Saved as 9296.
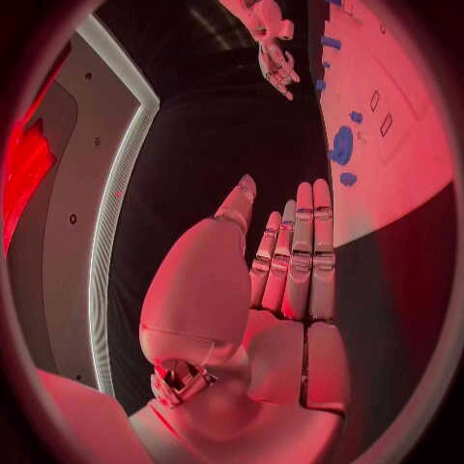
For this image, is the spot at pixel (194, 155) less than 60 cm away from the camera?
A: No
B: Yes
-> A
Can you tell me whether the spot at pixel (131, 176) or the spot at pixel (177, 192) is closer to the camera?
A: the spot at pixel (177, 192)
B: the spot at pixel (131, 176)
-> A
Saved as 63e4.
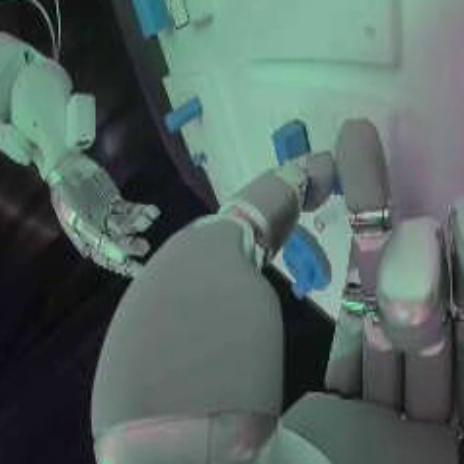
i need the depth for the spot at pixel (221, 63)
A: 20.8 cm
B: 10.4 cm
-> A
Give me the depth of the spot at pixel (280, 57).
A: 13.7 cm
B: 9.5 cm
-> A
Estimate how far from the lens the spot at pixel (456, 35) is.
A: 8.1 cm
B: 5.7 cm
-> B
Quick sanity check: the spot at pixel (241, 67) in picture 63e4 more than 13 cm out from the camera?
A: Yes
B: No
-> A
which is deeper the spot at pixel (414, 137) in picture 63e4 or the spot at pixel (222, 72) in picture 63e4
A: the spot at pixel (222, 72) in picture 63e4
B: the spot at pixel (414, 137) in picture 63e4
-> A
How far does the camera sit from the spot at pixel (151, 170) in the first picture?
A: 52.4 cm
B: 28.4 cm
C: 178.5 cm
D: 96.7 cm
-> D
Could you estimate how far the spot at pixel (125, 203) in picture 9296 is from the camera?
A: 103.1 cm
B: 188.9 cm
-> A
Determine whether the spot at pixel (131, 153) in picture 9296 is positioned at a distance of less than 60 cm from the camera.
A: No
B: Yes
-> A
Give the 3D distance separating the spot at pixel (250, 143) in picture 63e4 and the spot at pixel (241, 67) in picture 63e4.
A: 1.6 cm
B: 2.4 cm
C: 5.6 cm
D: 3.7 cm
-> C
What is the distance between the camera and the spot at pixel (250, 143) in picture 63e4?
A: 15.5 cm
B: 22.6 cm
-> B
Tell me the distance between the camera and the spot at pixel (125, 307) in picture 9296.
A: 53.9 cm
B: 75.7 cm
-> B
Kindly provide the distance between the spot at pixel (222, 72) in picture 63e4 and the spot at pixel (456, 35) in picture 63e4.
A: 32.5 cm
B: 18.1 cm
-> B
